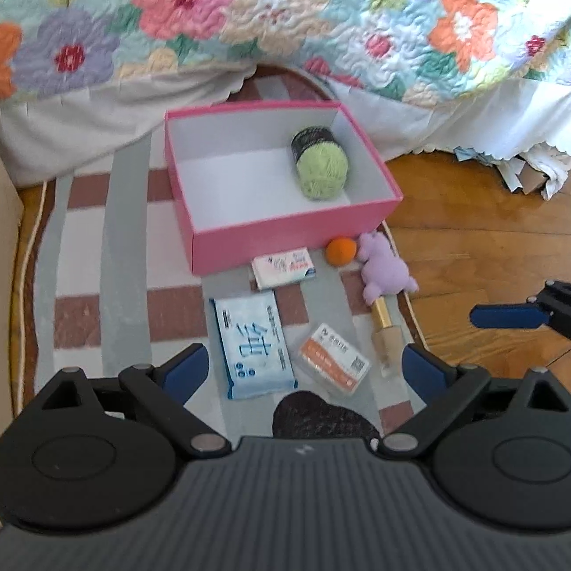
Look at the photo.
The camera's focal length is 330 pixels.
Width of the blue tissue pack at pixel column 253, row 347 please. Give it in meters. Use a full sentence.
The true width of the blue tissue pack at pixel column 253, row 347 is 0.077 meters.
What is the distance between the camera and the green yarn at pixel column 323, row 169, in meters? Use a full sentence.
The z-distance from the camera to the green yarn at pixel column 323, row 169 is 0.464 meters.
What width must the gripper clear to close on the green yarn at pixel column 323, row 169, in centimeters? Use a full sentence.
The width of the green yarn at pixel column 323, row 169 is 8.3 centimeters.
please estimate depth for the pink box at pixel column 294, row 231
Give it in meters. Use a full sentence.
Along the camera's viewing axis, the pink box at pixel column 294, row 231 is 0.390 meters out.
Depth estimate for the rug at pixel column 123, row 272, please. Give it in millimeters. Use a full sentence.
The camera is separated from the rug at pixel column 123, row 272 by 373 millimeters.
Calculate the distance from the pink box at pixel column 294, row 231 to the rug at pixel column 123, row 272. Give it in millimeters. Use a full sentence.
The direct distance between the pink box at pixel column 294, row 231 and the rug at pixel column 123, row 272 works out to 225 millimeters.
